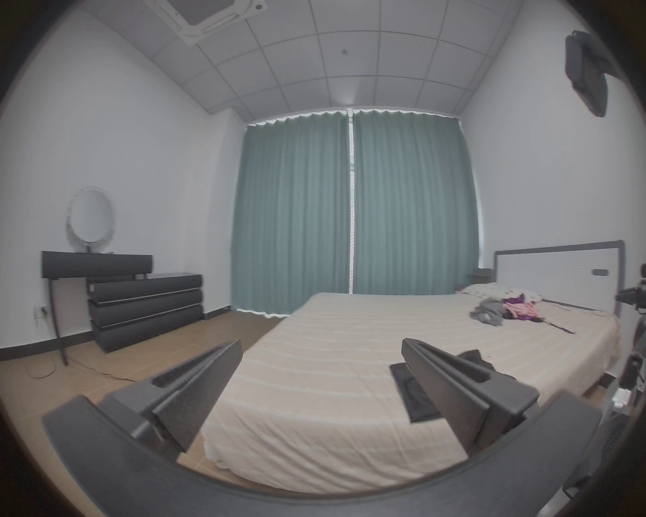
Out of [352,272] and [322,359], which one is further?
[352,272]

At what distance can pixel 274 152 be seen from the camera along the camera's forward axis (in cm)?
219.3

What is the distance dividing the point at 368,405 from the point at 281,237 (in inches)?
79.69

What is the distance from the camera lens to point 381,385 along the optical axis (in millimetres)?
373

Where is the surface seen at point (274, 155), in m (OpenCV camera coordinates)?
(-0.674, -1.447, 2.190)

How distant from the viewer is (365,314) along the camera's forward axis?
100.3 centimetres

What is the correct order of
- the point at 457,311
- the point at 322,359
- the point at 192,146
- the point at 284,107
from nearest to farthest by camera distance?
the point at 322,359 → the point at 457,311 → the point at 192,146 → the point at 284,107

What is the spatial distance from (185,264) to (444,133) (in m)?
3.864

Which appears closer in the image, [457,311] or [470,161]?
[457,311]

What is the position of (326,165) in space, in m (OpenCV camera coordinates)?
(0.049, -1.188, 2.063)

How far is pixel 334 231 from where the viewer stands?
80.29 inches

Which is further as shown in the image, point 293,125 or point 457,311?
point 293,125

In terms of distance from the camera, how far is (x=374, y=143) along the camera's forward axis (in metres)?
1.967

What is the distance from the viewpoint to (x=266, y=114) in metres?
2.120

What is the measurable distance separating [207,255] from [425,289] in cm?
262.3

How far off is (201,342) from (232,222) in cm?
162.7

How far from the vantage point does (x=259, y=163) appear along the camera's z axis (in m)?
2.226

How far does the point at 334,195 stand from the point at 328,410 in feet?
6.757

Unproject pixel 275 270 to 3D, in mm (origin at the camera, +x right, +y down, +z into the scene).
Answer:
(-592, 142, 2159)

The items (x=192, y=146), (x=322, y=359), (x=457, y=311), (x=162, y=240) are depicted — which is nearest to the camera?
(x=322, y=359)

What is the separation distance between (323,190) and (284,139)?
1045 mm

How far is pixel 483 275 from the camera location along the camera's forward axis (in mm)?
1601
